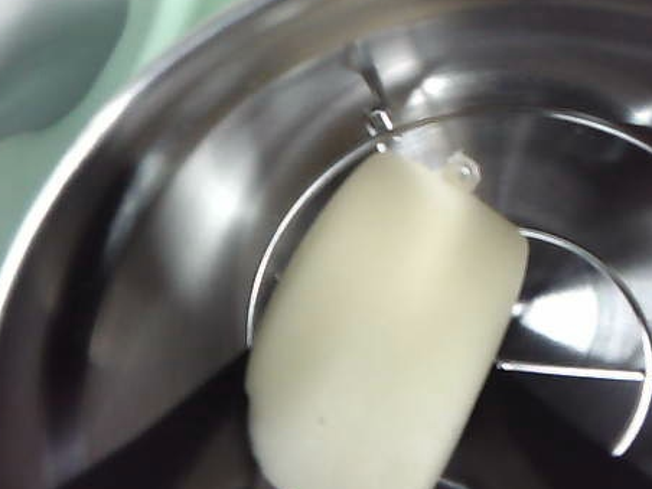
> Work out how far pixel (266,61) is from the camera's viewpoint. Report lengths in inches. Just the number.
4.0
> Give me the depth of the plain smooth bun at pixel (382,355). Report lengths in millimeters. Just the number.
91
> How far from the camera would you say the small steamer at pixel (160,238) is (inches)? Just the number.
4.7
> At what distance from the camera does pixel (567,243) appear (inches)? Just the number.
5.7
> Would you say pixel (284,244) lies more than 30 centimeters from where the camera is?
no
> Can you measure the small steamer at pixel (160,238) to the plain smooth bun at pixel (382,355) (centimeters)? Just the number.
5.0
